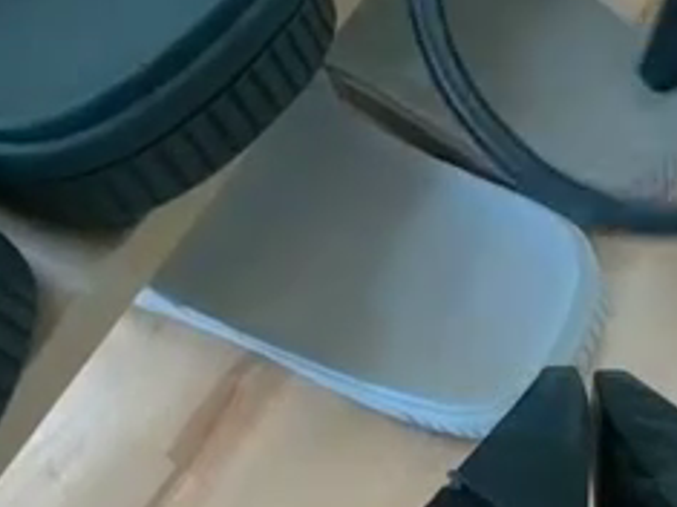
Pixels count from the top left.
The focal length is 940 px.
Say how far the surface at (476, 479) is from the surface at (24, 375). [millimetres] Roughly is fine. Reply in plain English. The distance from the surface at (476, 479) to the surface at (24, 375) is 110 millimetres.
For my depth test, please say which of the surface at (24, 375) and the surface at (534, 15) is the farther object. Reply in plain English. For the surface at (24, 375) versus the surface at (534, 15), the deeper object is the surface at (534, 15).
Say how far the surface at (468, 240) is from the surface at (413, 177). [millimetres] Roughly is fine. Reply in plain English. Going straight from the surface at (468, 240) to the surface at (413, 177) covers 34 millimetres.
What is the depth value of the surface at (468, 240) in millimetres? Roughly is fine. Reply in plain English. From the viewpoint of this photo, the surface at (468, 240) is 297 millimetres away.
